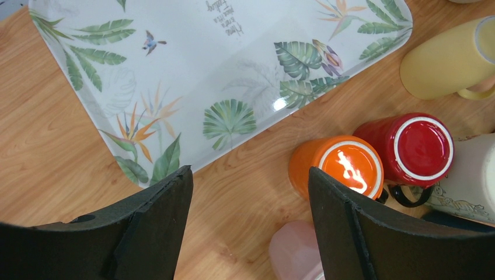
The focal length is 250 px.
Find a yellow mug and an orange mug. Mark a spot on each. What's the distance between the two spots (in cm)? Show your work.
Yellow mug: at (448, 66), depth ≈ 30.1 cm
Orange mug: at (341, 154), depth ≈ 26.4 cm
Gap in the image plane ≈ 17.7 cm
Depth gap = 30.1 - 26.4 = 3.7 cm
Total distance = sqrt(gap in the image plane^2 + depth gap^2) = sqrt(17.7^2 + 3.7^2) = 18.1 cm
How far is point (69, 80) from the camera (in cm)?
30.4
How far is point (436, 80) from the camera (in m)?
0.323
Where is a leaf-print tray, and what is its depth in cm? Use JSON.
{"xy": [190, 72], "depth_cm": 33.3}
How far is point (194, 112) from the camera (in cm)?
33.1
